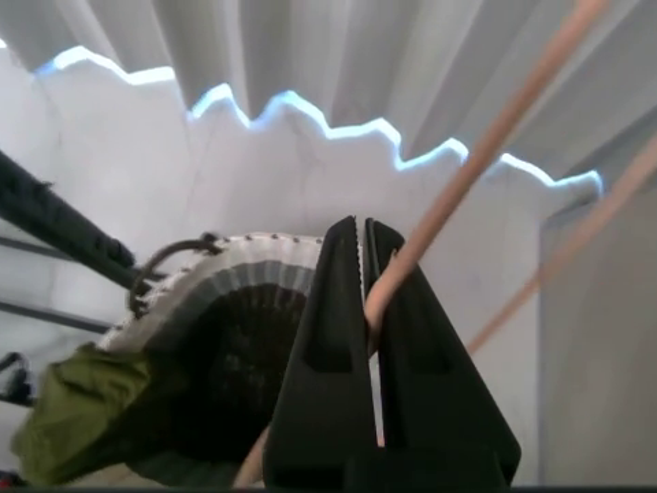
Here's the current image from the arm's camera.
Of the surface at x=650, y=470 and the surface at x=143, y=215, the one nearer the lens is the surface at x=650, y=470.
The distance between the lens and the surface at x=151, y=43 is 105.8 centimetres.
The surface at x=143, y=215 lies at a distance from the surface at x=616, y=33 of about 103.0 centimetres.
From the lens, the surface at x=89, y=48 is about 112.5 centimetres away.
